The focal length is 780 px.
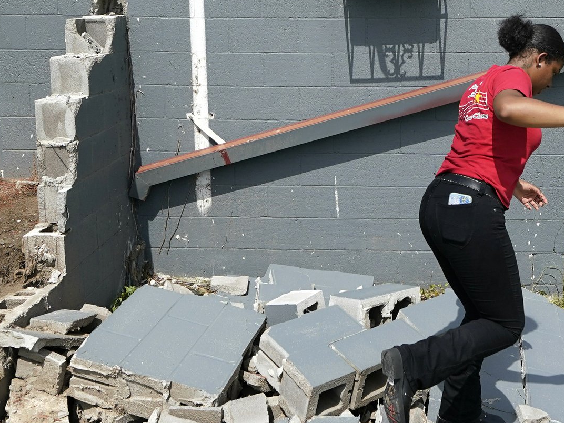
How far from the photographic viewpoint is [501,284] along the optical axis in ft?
11.0

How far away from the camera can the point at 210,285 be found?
5.83m

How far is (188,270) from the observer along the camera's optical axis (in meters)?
6.06

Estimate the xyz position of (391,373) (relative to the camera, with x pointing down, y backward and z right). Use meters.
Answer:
(0.70, -3.47, 0.49)

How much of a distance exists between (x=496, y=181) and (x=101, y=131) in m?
2.83

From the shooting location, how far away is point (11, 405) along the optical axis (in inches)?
168

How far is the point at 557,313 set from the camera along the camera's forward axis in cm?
466

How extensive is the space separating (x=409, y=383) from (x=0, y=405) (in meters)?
2.11

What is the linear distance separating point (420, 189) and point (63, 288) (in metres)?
2.34

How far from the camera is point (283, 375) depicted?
13.8ft

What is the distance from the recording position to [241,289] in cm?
562

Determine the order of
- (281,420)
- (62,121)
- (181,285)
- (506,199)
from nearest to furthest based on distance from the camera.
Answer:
1. (506,199)
2. (281,420)
3. (62,121)
4. (181,285)

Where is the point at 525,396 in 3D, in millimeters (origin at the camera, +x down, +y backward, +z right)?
(931, -3885, 1231)

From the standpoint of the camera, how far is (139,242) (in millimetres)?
5979

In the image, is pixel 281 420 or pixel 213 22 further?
pixel 213 22

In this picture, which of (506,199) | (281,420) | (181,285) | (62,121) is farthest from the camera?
(181,285)

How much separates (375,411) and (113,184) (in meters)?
2.38

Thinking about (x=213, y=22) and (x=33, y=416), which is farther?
(x=213, y=22)

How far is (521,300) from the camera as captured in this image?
3.36 m

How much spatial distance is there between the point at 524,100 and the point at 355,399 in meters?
1.86

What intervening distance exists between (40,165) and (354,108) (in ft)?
6.52

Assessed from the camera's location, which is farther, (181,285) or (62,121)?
(181,285)

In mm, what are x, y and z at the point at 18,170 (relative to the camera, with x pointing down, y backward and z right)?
(-351, -6454, -1957)
